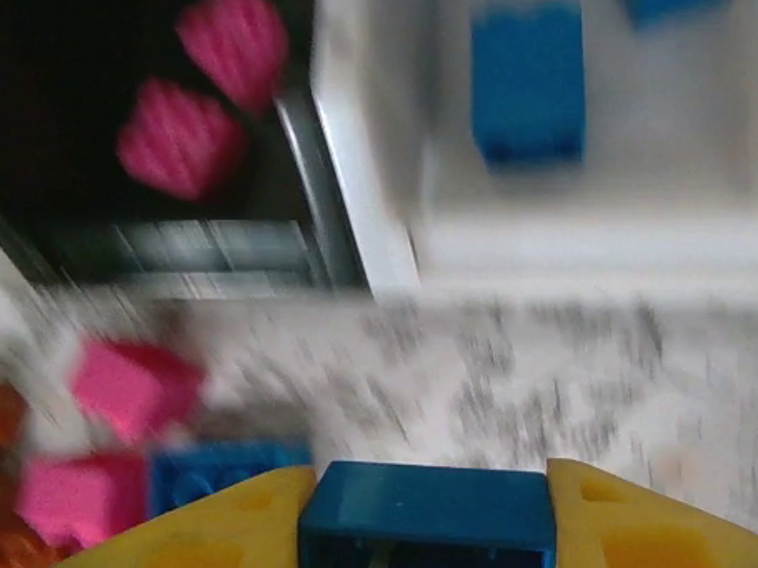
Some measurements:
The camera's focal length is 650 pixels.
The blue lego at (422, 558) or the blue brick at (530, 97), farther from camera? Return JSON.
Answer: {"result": "blue brick"}
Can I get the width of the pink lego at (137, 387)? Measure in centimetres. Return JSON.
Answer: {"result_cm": 3.9}
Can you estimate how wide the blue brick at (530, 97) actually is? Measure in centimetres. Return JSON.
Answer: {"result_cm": 3.1}
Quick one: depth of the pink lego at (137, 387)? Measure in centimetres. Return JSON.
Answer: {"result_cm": 20.5}
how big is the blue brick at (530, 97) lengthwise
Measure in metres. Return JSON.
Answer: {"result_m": 0.044}
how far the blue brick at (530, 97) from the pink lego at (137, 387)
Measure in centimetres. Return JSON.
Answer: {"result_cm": 15.0}
